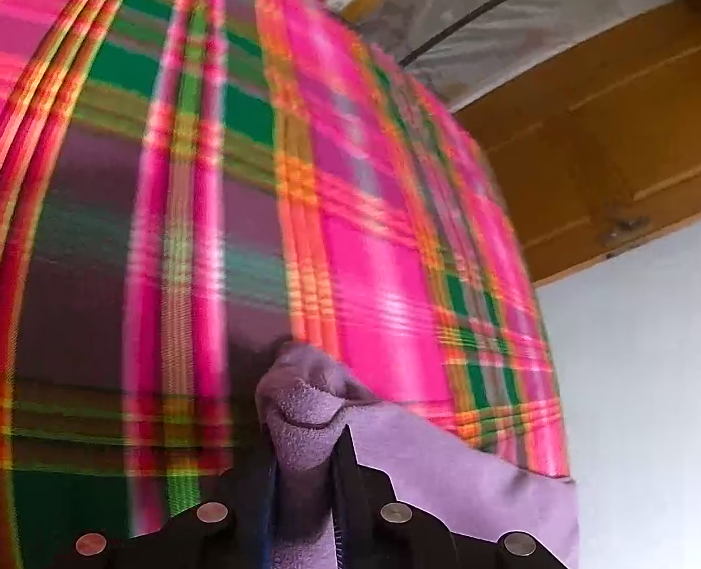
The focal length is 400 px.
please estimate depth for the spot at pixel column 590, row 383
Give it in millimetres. 1156
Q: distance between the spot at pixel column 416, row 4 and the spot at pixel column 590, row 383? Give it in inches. 61.3
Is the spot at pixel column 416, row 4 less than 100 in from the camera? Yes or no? Yes.
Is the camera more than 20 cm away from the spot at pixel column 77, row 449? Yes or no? No.
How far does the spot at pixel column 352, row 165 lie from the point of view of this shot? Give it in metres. 0.273
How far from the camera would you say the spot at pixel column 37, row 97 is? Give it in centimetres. 11.5
